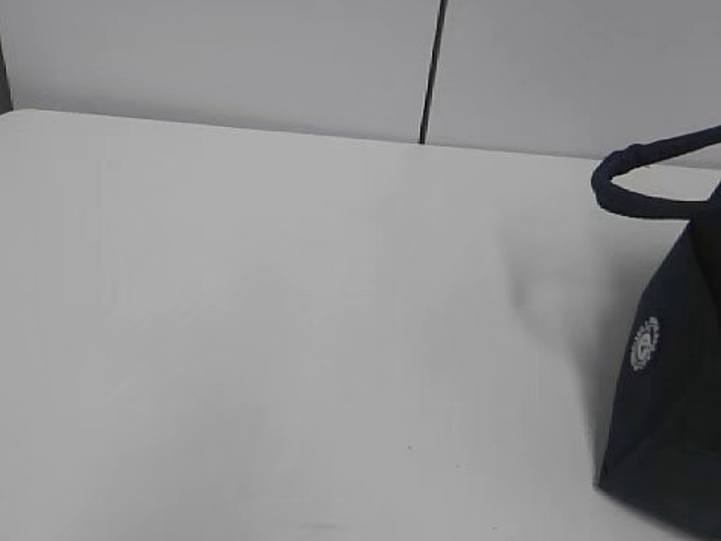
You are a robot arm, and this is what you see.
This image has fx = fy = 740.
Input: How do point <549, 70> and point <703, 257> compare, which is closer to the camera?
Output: point <703, 257>
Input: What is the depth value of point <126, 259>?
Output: 50.7 centimetres
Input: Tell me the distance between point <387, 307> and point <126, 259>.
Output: 17.8 centimetres
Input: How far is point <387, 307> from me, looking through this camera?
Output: 49.3 centimetres
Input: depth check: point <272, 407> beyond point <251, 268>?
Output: no
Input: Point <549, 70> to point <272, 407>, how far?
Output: 38.8 centimetres
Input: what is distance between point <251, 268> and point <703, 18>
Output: 42.4 centimetres
